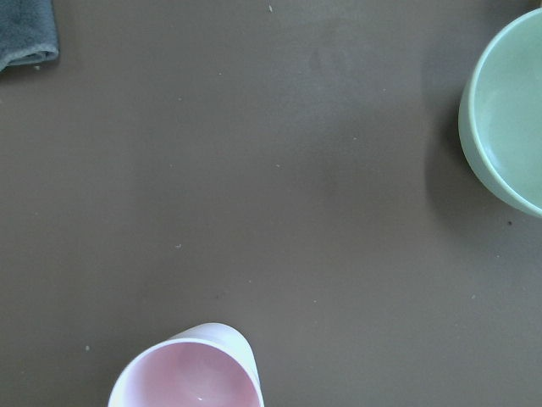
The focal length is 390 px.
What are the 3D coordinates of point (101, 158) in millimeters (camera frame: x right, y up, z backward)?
(-125, 32, -286)

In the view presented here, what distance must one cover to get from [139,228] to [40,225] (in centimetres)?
7.2

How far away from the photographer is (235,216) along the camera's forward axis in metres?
0.28

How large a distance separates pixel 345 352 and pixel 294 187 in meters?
0.12

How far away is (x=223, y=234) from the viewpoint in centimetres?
28.0

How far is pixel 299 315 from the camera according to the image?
0.27 metres

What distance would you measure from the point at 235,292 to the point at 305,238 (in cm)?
6.2

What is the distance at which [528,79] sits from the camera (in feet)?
0.92

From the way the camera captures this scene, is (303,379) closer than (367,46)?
Yes

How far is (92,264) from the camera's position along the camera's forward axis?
280 millimetres

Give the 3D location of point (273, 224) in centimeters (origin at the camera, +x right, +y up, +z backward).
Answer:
(0.1, -1.6, -28.0)

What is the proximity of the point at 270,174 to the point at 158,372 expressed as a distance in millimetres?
150

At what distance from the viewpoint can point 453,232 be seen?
27.7 centimetres

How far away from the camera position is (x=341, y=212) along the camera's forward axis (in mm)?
280

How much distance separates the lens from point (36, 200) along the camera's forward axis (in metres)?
0.28

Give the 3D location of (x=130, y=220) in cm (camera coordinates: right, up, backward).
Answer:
(-10.2, -1.3, -28.2)

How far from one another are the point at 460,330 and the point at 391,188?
4.27 inches

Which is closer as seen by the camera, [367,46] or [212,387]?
[212,387]

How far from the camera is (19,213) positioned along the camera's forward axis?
284mm

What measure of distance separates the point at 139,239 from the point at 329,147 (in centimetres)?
15.2
